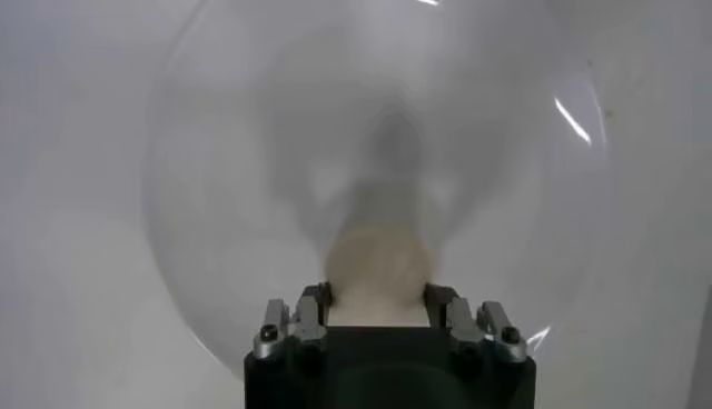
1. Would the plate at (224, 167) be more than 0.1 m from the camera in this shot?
yes
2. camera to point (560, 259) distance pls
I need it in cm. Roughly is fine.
approx. 28 cm
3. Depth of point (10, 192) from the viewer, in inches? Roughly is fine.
approx. 9 in
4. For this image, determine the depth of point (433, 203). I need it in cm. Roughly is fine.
approx. 27 cm
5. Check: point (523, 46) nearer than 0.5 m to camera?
yes
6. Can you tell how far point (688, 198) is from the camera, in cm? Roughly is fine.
approx. 30 cm
